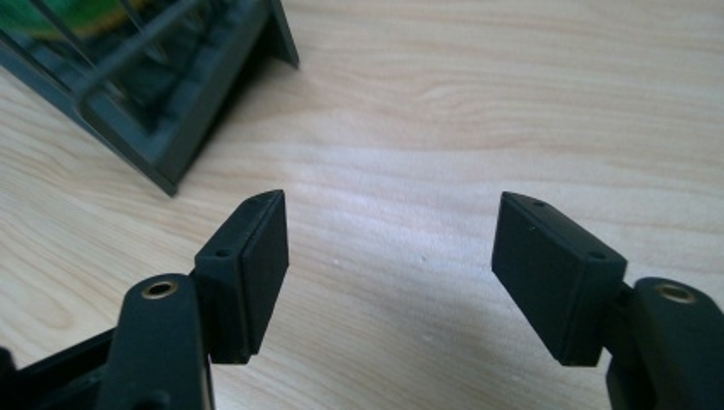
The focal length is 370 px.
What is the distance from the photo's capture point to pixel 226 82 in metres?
0.166

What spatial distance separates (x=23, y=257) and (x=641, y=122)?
27.4cm

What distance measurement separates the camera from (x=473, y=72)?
177mm

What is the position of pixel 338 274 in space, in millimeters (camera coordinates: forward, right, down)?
(141, -8, 26)

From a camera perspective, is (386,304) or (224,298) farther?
(386,304)

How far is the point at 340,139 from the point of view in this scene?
0.170 metres

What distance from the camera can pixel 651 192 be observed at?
13.8cm

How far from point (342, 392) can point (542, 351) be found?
0.067 m

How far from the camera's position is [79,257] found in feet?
0.529

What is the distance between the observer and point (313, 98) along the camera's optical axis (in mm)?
184

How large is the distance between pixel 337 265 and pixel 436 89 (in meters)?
0.096

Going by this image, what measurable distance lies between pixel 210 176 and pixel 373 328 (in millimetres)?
101

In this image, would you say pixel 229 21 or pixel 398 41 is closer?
pixel 229 21

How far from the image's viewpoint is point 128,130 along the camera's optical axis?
15.6 cm

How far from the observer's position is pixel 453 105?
170 millimetres

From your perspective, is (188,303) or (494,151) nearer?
(188,303)

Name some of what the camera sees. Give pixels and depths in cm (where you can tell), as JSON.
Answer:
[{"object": "basket", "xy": [183, 128], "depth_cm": 16.0}, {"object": "plate", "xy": [93, 7]}]

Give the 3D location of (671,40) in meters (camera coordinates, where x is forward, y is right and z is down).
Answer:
(0.169, 0.142, -0.075)
